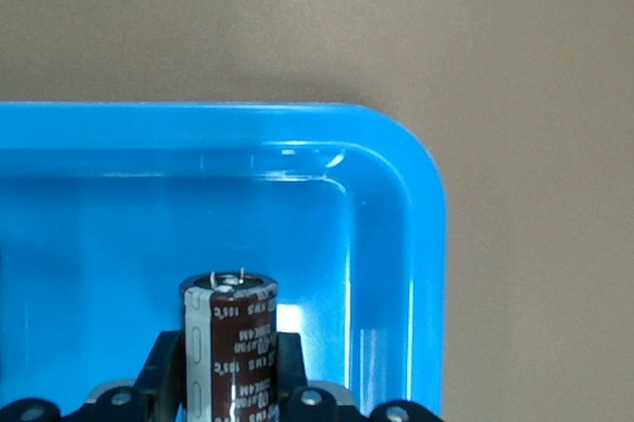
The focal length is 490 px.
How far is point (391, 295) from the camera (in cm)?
17.0
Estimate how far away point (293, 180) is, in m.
0.19
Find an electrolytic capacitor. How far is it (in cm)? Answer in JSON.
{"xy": [228, 361], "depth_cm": 13.6}
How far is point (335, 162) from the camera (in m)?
0.17
